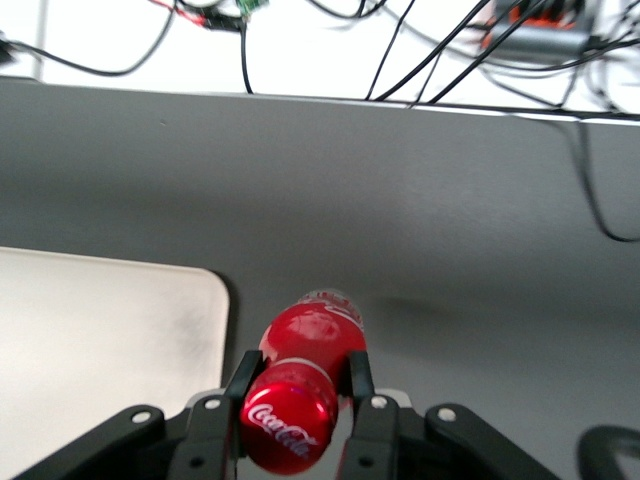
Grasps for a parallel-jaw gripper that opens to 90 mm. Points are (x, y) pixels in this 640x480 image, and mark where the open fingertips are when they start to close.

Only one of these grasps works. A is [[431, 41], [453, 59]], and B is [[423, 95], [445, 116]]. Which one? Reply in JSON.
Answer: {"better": "A", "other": "misses"}

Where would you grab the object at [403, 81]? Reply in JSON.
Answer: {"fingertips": [[428, 45], [449, 66]]}

